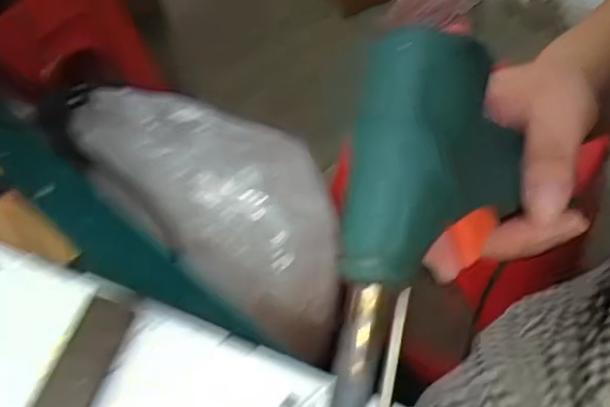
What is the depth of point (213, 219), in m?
0.497
